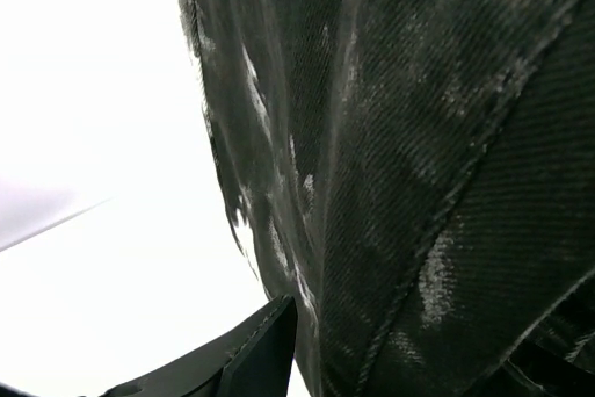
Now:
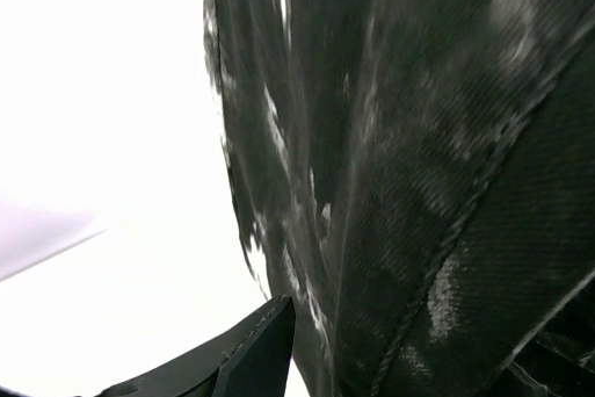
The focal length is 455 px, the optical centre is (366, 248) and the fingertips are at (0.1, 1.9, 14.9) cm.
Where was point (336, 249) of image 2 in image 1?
[319, 223]
